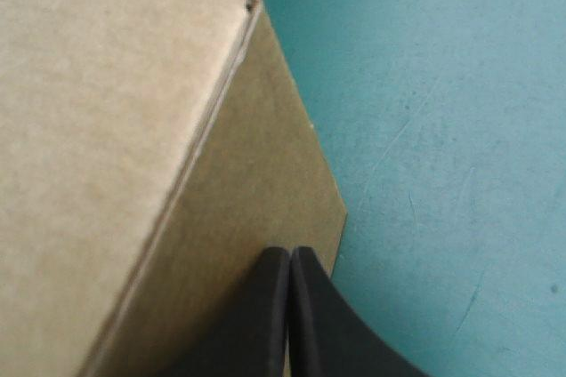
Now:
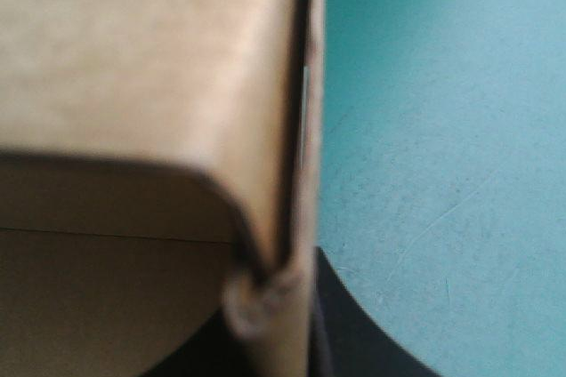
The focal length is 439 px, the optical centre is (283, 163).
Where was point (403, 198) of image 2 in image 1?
[358, 129]
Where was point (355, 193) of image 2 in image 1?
hidden
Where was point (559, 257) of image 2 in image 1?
[510, 146]
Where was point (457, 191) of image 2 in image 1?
[407, 108]
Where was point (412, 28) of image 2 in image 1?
out of view
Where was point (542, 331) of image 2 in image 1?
[501, 219]
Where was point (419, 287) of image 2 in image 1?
[387, 209]
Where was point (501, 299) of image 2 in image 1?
[461, 200]
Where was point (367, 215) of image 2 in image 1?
[328, 155]
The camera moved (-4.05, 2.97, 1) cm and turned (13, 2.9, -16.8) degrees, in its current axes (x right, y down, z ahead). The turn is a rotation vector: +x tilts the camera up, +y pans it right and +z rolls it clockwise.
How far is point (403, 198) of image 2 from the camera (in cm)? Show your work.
Same point in image 1: (358, 129)
Lens distortion: small
Corrected for the turn = (358, 129) rotated by (-13, -2.9, 16.8) degrees = (328, 248)
Parallax in x = 328 - 403 = -75 px
Pixels from centre = 328 - 283 = 45 px
Depth = (focal length * move right - pixels from centre * move ahead) / parallax = (439 * (-4.05) - 45 * 1) / (-75) = (-1777.95 - 45) / (-75) = -1822.95 / (-75) = 24.3 cm
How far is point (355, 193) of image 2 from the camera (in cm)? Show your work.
Same point in image 1: hidden, so can't triangulate
Depth by eye ≈ 24.8 cm
